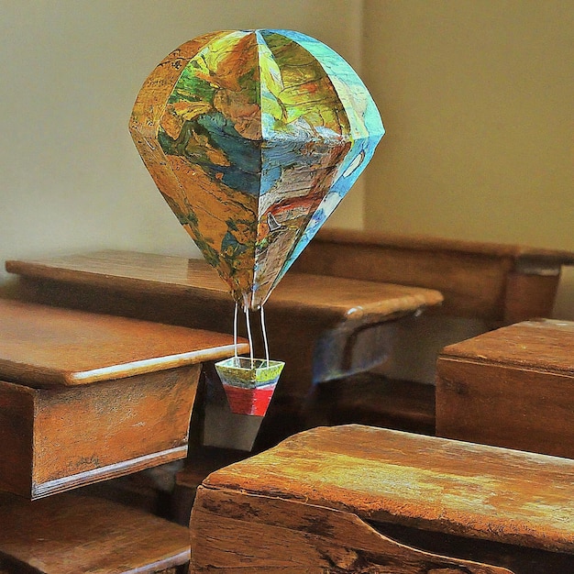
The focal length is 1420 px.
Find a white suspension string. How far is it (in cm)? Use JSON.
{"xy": [249, 335], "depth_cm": 146.1}
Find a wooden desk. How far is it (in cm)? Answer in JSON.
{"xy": [201, 299], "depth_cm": 172.9}
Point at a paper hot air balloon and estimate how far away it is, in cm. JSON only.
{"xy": [254, 148], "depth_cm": 126.9}
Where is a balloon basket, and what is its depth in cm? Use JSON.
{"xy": [248, 383], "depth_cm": 140.1}
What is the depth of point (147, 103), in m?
1.32
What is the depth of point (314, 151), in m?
1.28
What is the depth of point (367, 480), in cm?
123.8
